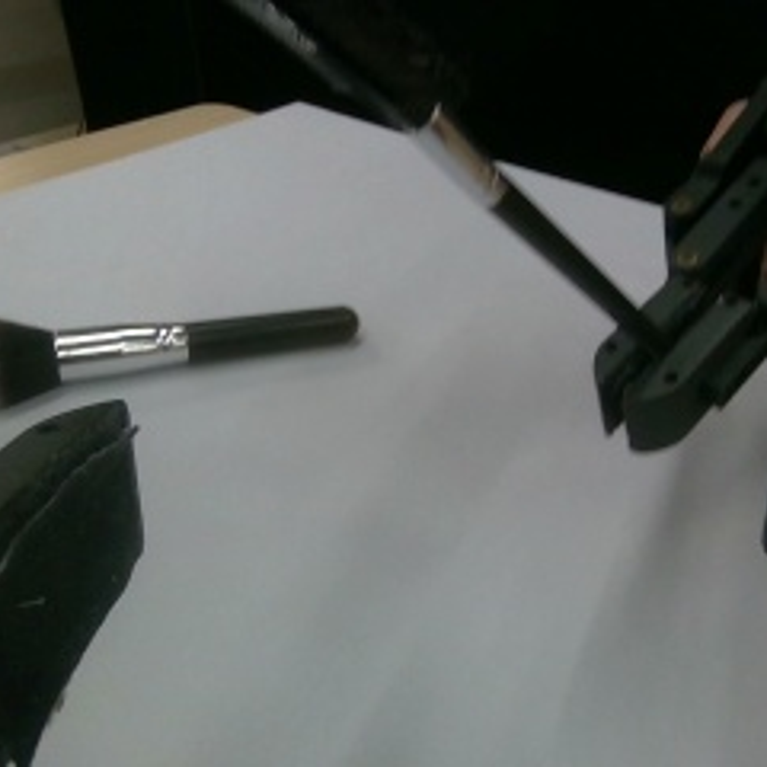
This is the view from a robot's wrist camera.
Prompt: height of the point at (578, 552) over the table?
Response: 0.0 cm

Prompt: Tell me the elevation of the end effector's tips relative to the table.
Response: 10.9 cm

